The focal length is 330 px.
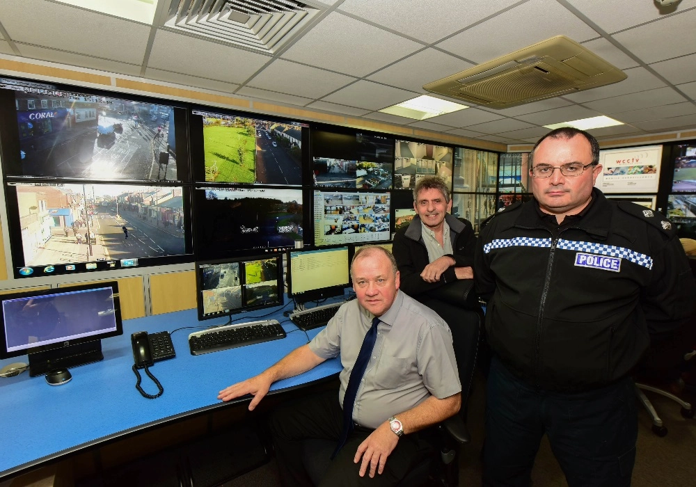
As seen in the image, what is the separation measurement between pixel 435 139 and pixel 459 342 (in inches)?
140

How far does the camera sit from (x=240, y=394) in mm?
1388

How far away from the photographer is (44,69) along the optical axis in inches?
88.0

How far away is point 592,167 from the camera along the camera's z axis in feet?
3.95

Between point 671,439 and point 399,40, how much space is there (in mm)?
3129

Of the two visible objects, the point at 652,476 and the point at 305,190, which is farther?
the point at 305,190

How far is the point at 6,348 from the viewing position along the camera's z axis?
145cm

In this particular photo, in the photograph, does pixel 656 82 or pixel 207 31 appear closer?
pixel 207 31

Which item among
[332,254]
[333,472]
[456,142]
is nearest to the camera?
[333,472]

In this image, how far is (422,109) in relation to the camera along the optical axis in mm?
3537

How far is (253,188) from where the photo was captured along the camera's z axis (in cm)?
313

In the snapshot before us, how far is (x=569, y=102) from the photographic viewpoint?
3025 millimetres

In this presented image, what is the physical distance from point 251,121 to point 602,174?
477 cm

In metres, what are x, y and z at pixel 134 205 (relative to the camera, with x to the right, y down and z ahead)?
(-1.67, -0.30, 2.62)

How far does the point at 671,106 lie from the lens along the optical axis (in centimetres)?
315

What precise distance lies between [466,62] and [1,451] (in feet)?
9.48

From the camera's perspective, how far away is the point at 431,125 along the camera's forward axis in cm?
403

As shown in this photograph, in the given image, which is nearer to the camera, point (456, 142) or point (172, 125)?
point (172, 125)

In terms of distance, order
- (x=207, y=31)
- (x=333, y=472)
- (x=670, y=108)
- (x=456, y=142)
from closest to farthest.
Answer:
1. (x=333, y=472)
2. (x=207, y=31)
3. (x=670, y=108)
4. (x=456, y=142)

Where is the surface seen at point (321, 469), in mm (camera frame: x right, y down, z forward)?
(-106, 919, 1357)

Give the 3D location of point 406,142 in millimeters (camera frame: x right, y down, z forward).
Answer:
(731, -1274, 4195)

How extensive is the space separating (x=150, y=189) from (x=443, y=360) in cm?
252

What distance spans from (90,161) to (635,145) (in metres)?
6.14
